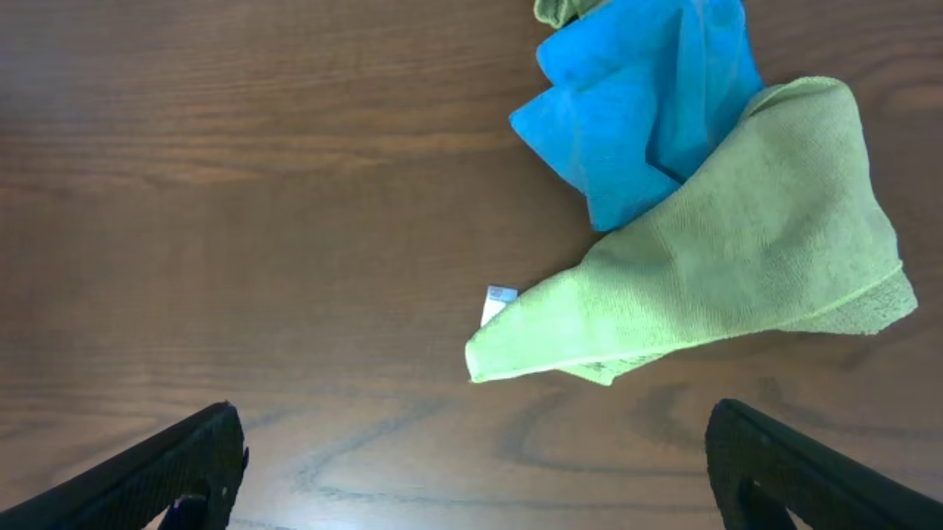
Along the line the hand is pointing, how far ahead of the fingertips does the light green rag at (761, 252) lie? Looks like 7.5 inches.
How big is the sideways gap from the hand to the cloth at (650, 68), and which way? Probably 4.6 inches right.
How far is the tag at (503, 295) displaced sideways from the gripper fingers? 0.9 inches right.
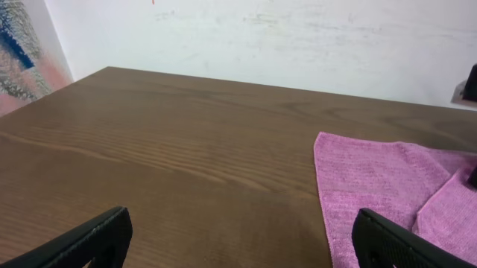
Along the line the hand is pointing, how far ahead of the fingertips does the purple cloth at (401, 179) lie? Looks like 8.4 inches.
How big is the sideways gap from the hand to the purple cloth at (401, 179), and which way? Probably 9.2 inches right.
